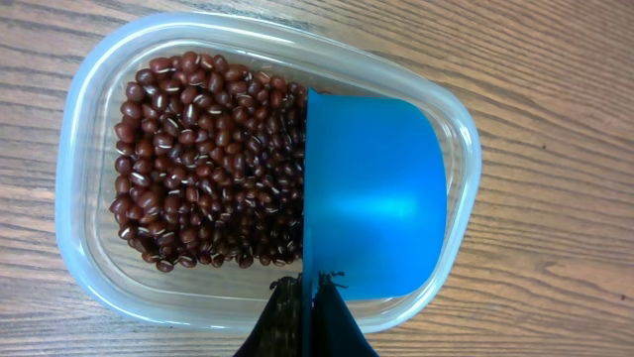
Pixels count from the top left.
[request] Suppose a half-photo thumbnail must exclude the part of the bowl at (151, 291). Which half, right or left, should it show?
[reply] right
[request] Laying a cloth over one half of the frame, right or left, which half leaves the part of the bowl at (151, 291) uncovered?
[reply] right
